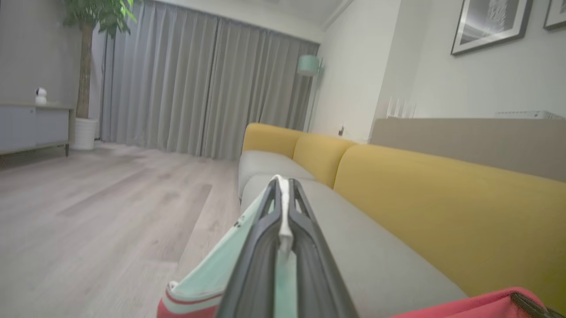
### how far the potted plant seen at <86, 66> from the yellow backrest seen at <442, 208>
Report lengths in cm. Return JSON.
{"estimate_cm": 339}

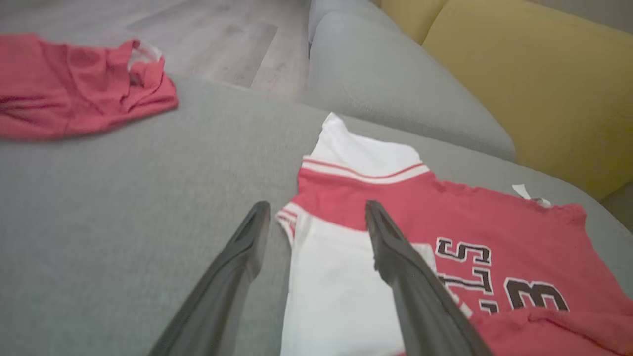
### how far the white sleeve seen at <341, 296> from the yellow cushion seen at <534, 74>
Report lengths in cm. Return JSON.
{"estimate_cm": 94}

